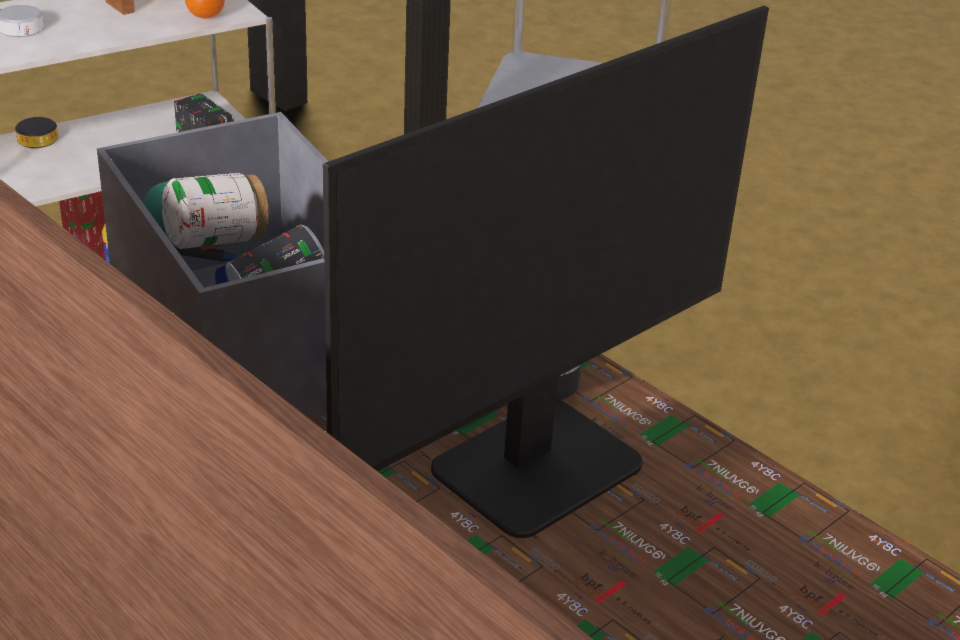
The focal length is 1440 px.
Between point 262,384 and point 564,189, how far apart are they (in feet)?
1.555

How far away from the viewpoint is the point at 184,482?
1314 millimetres

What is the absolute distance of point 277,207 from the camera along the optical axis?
206.9cm

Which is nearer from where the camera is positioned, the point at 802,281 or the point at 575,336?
the point at 575,336

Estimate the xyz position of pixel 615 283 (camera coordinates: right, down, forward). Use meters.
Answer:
(0.156, -0.042, 1.662)

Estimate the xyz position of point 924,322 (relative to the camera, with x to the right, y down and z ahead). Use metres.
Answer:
(1.146, 0.006, 3.715)

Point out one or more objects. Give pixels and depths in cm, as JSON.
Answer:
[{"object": "jar", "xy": [214, 209], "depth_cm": 177.6}]

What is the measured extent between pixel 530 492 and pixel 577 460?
85mm

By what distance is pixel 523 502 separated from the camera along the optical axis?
65.72 inches

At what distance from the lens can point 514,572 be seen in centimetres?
158.9

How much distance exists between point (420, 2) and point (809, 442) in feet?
4.328

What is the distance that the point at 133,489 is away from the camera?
1412 millimetres

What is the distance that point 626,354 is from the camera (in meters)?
3.536

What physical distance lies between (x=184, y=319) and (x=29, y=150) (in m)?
1.483

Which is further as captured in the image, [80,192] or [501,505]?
[80,192]

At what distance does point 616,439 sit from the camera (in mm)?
1773

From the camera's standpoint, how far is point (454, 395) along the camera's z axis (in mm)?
1548

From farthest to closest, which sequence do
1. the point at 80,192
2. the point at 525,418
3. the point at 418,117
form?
the point at 418,117 > the point at 80,192 > the point at 525,418
